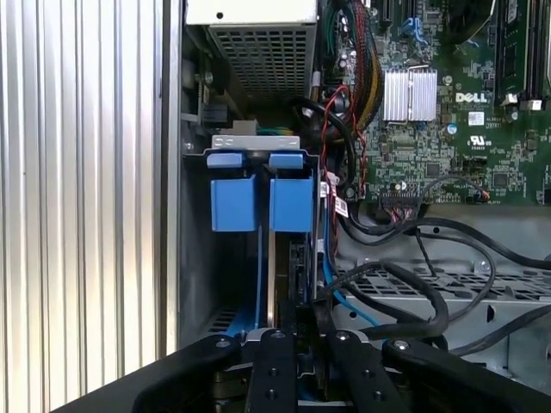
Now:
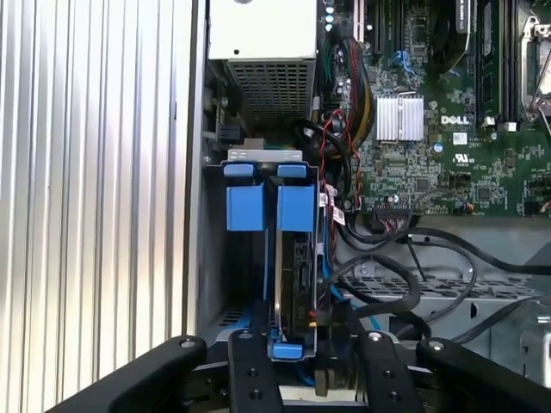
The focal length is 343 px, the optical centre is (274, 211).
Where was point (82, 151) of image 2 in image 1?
[59, 134]
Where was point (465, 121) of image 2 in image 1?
[482, 99]
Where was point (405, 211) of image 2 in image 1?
[414, 199]
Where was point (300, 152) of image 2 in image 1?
[297, 138]
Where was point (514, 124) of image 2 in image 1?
[539, 102]
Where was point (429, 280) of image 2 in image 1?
[438, 274]
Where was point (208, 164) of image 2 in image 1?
[189, 153]
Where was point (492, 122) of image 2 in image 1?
[515, 100]
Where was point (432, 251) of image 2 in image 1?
[442, 244]
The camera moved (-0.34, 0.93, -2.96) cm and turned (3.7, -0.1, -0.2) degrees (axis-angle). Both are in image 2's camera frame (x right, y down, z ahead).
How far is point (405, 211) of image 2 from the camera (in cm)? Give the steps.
In image 1: (414, 199)
Lens distortion: small
Corrected for the turn = (414, 199) rotated by (-3.7, 0.1, 0.2) degrees = (415, 222)
Shift in y = 222 - 211 = 11 px
Pixels from centre = 222 - 211 = 11 px
Depth = (focal length × move down - pixels from centre × move ahead) / shift = (343 × 0.93 - 11 × (-2.96)) / 11 = (318.99 - (-32.56)) / 11 = 351.55 / 11 = 32.0 cm
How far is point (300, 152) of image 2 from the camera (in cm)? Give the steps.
In image 1: (297, 138)
Lens distortion: small
Corrected for the turn = (297, 138) rotated by (-3.7, 0.1, 0.2) degrees = (298, 161)
Shift in y = 161 - 152 = 9 px, too small to triangulate
Estimated depth ≈ 20.0 cm
